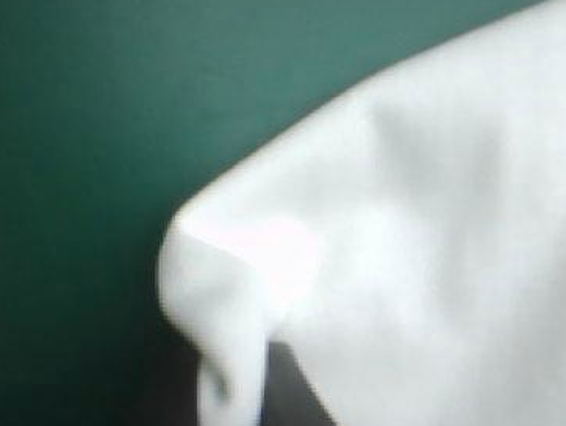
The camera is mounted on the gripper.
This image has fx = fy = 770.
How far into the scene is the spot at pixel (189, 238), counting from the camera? 11.5 cm
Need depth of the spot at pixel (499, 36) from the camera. 12.2 cm
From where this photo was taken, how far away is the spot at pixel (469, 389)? 12.6 cm
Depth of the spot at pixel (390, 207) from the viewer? 12.2 cm
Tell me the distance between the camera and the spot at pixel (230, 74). 12.2 cm
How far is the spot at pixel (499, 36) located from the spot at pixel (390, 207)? 3.1 cm
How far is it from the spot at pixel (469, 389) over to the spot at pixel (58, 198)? 7.1 cm
